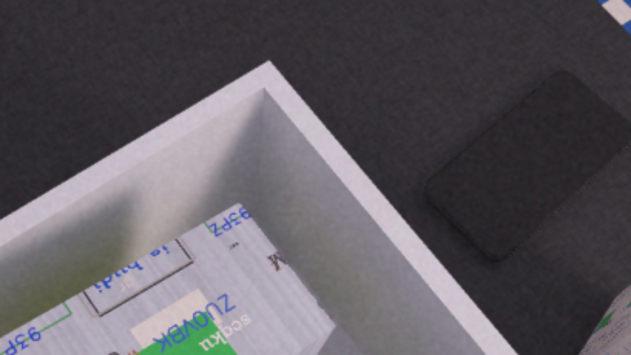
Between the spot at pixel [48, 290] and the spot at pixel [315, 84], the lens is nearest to the spot at pixel [48, 290].
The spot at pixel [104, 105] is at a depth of 64.2 cm.
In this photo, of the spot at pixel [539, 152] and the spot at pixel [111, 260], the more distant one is the spot at pixel [539, 152].
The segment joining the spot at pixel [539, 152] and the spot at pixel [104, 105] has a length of 31.1 cm.
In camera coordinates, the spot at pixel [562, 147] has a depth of 64.9 cm.
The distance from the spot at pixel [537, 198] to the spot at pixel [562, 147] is 4.6 cm.
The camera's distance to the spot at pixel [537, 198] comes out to 62.9 cm.
